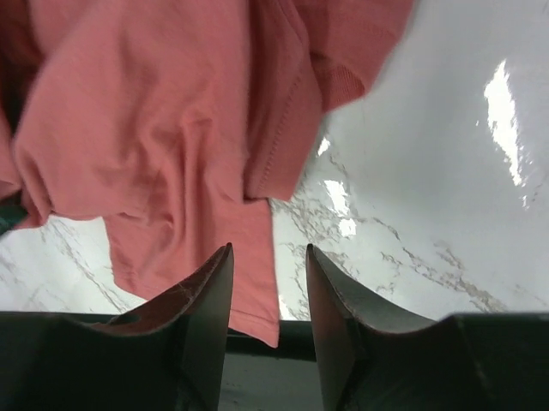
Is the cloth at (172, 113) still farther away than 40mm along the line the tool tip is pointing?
yes
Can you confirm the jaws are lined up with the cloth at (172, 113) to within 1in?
no
